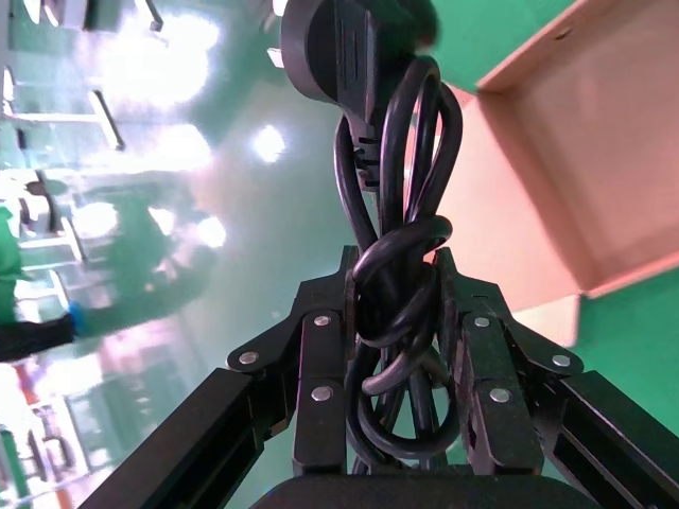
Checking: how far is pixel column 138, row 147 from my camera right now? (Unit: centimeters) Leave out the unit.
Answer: 273.8
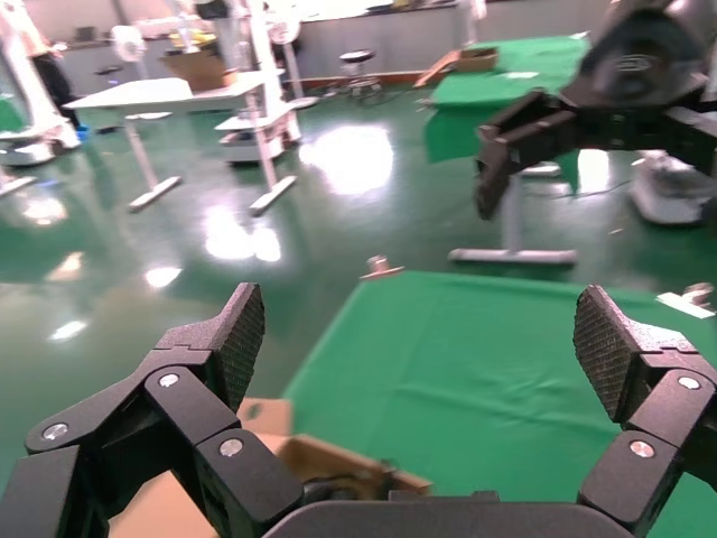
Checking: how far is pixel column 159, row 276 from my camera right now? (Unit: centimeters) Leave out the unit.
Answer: 249.9
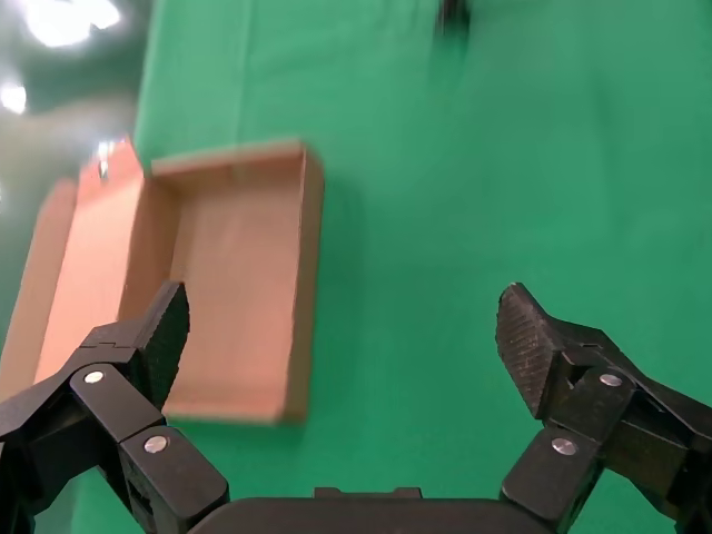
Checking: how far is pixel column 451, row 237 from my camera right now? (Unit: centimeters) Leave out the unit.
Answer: 41.6
